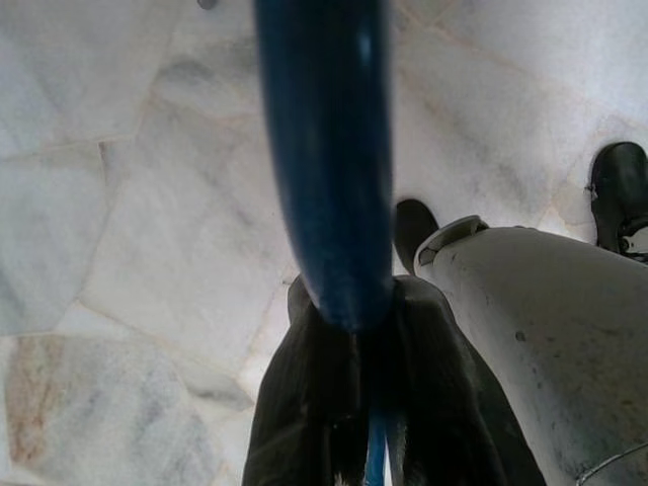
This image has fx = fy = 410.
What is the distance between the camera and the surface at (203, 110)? The estimated depth of the surface at (203, 110) from the camera is 651 millimetres.
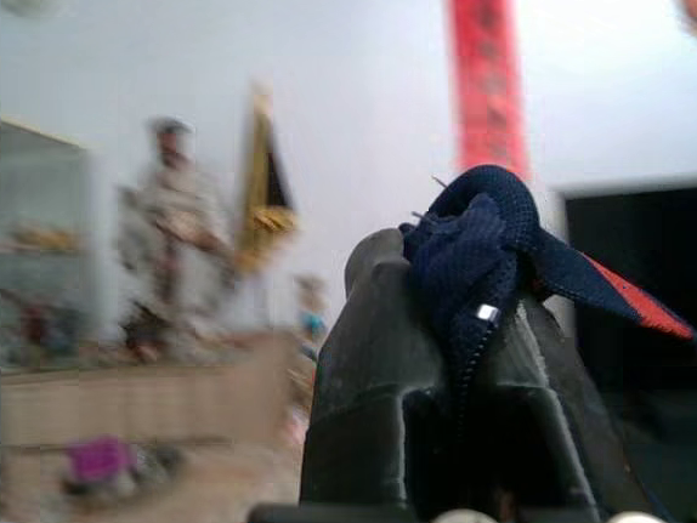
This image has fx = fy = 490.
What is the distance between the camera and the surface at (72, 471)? The estimated depth of the surface at (72, 471) from the camera is 862 millimetres.
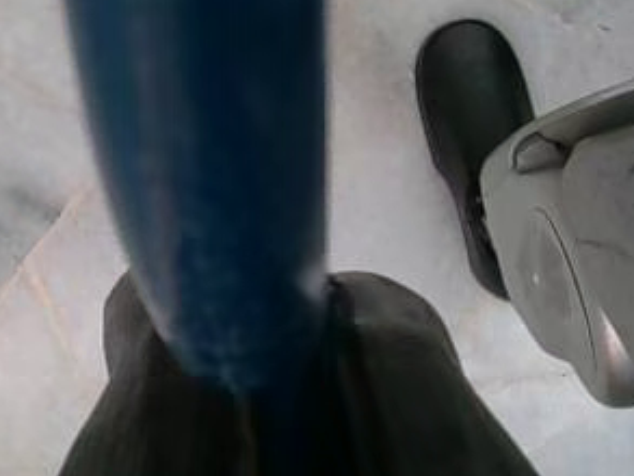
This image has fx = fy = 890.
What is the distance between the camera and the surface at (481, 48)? The estimated depth of the surface at (481, 48) from the camera is 604 millimetres.
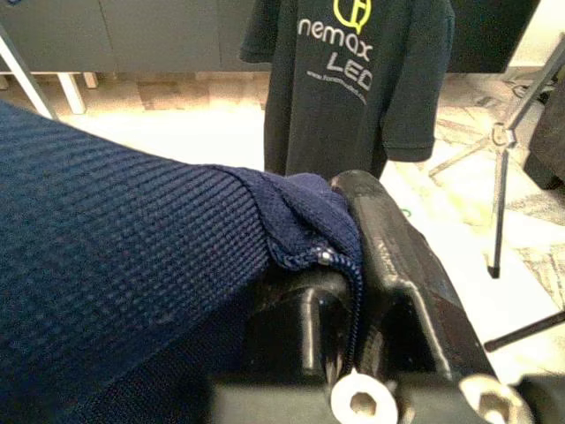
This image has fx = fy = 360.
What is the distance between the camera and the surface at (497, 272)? The estimated depth of the surface at (497, 272) from the camera is 994 millimetres.
